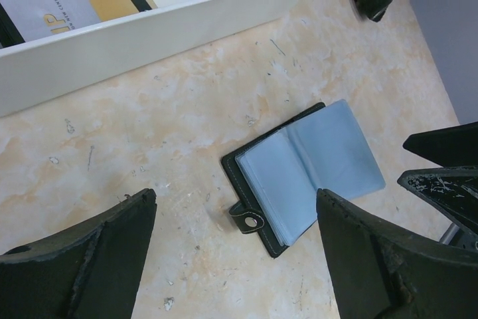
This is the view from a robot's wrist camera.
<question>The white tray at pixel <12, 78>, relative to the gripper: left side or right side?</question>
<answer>Hmm, left.</answer>
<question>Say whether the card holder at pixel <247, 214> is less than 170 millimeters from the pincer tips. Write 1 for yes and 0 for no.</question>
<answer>1</answer>
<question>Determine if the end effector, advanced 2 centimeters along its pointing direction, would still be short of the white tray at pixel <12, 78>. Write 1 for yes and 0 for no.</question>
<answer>1</answer>
